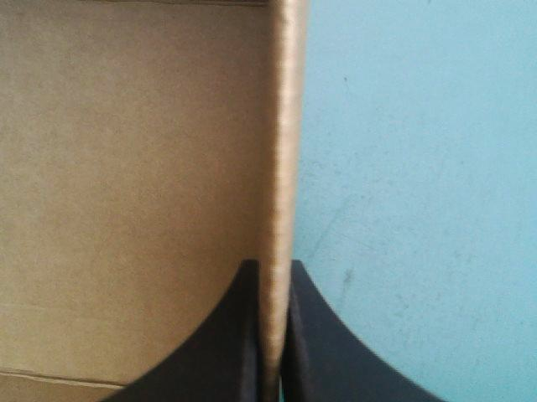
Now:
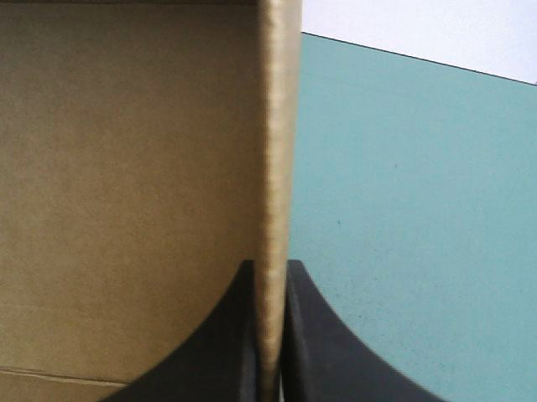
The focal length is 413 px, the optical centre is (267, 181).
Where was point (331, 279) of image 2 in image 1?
[328, 150]
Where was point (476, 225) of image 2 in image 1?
[524, 81]
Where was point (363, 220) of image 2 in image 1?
[376, 73]
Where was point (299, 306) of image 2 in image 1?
on the gripper
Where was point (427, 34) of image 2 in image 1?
out of view
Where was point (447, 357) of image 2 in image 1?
[466, 244]
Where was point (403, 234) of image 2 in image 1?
[427, 93]
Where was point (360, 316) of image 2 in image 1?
[362, 197]
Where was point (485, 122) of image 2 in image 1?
out of view
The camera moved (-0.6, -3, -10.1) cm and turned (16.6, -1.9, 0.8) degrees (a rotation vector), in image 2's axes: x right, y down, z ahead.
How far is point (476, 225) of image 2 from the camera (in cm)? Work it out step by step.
Same point in image 1: (524, 81)
Lens distortion: small
Without the rotation = (524, 81) rotated by (-16.6, 1.9, -0.8) degrees = (535, 198)
Disparity in x = 535 - 476 = 59 px
Pixels from centre = 535 - 267 = 268 px
Depth = (focal length × move right - pixels from centre × move ahead) / disparity = (413 × (-0.6) - 268 × (-10.1)) / 59 = (-247.8 - (-2706.8)) / 59 = 2459 / 59 = 41.7 cm
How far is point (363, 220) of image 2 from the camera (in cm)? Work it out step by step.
Same point in image 1: (376, 73)
Lens distortion: small
Without the rotation = (376, 73) rotated by (-16.6, 1.9, -0.8) degrees = (386, 193)
Disparity in y = 193 - 220 = -27 px
Pixels from centre = 193 - 181 = 12 px
Depth = (focal length × move down - pixels from centre × move ahead) / disparity = (413 × (-3) - 12 × (-10.1)) / (-27) = (-1239 - (-121.2)) / (-27) = -1117.8 / (-27) = 41.4 cm
